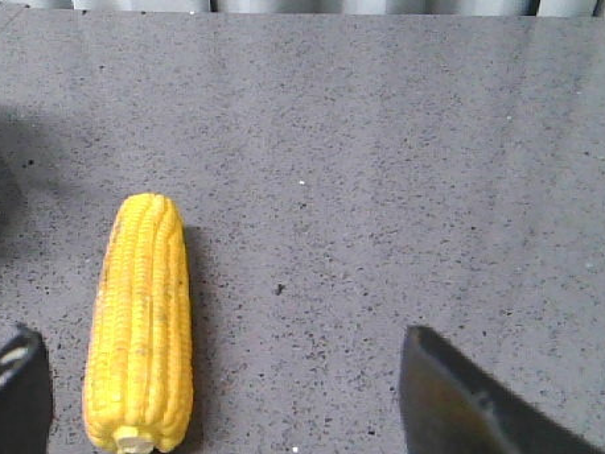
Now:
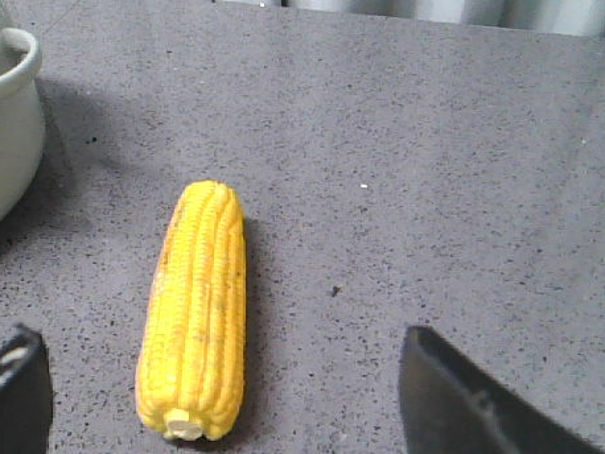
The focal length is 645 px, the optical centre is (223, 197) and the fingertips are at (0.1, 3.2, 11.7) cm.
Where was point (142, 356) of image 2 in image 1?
[87, 377]
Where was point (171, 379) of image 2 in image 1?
[115, 397]
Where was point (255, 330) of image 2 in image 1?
[204, 337]
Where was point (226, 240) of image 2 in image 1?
[165, 251]
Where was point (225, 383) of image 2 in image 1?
[171, 394]
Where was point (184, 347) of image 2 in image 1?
[127, 363]
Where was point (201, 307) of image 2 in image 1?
[143, 321]
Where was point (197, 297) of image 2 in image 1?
[138, 311]
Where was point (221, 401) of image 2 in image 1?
[168, 413]
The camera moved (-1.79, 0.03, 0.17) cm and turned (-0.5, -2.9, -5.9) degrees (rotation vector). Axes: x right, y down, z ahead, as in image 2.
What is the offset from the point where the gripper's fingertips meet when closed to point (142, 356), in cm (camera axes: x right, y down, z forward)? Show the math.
In image 1: (87, 377)
Lens distortion: small
Without the rotation = (87, 377) rotated by (0.5, 2.9, 5.9) degrees = (104, 356)
Parallax in x = 104 − 142 = -38 px
Pixels from centre = 104 − 223 = -119 px
Depth = (focal length × move right − pixels from centre × move ahead) / parallax = (645 × (-1.79) − (-119) × 0.17) / (-38) = (-1154.55 − (-20.23)) / (-38) = -1134.32 / (-38) = 29.9 cm
Right of the camera = (x − centre x) × depth / focal length = (142 − 223) × 29.9 / 645 = -3.8 cm
Down from the camera = (y − centre y) × depth / focal length = (356 − 197) × 29.9 / 645 = 7.4 cm
Offset = (right, down, depth) − fingertips = (-3.8, 7.4, 29.9) − (0.1, 3.2, 11.7) = (-3.9, 4.2, 18.2) cm
Would closing now pinch that exact spot? no
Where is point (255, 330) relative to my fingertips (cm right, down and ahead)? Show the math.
In image 1: (204, 337)
Lens distortion: small
Without the rotation = (204, 337) rotated by (0.5, 2.9, 5.9) degrees = (223, 330)
Parallax in x = 223 − 255 = -32 px
Pixels from centre = 223 − 223 = 0 px
Depth = (focal length × move right − pixels from centre × move ahead) / parallax = (645 × (-1.79) − 0 × 0.17) / (-32) = (-1154.55 − 0) / (-32) = -1154.55 / (-32) = 36.1 cm
Right of the camera = (x − centre x) × depth / focal length = (255 − 223) × 36.1 / 645 = 1.8 cm
Down from the camera = (y − centre y) × depth / focal length = (330 − 197) × 36.1 / 645 = 7.4 cm
Offset = (right, down, depth) − fingertips = (1.8, 7.4, 36.1) − (0.1, 3.2, 11.7) = (1.7, 4.2, 24.4) cm
Would closing now pinch that exact spot? no
